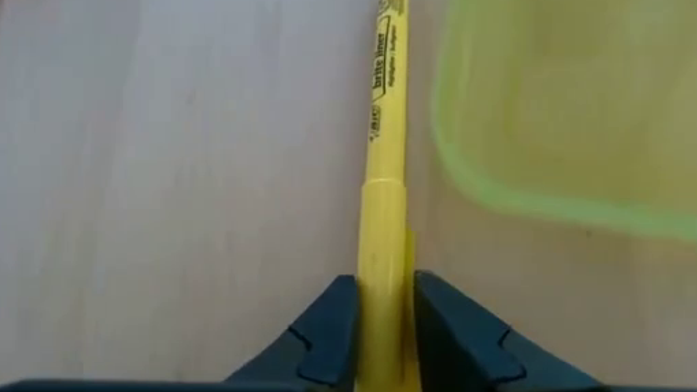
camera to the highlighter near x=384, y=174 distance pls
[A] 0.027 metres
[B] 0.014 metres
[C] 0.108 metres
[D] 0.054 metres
C
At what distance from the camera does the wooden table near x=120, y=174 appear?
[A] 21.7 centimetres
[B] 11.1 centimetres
B
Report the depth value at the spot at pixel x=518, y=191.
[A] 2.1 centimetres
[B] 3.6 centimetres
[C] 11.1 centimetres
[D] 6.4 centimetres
C
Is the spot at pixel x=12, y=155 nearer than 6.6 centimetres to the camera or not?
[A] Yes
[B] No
B
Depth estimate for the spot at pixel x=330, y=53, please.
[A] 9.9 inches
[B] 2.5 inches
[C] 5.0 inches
C
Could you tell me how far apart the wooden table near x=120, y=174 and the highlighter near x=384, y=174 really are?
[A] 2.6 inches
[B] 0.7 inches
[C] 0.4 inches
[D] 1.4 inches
A
